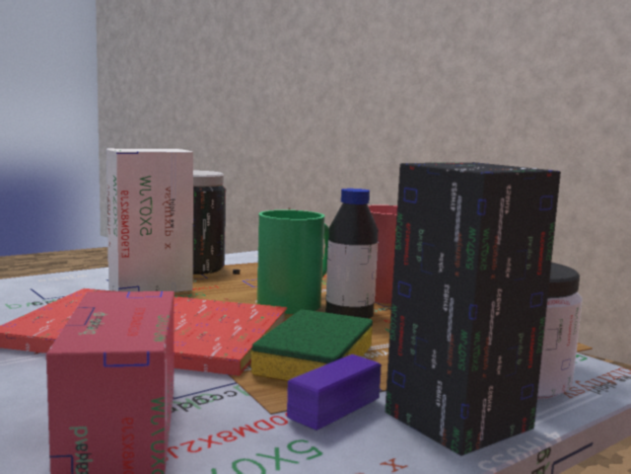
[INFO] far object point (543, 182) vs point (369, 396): point (369, 396)
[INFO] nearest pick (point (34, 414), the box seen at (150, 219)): point (34, 414)
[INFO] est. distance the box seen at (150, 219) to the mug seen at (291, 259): 17.0 centimetres
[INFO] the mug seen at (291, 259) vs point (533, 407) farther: the mug seen at (291, 259)
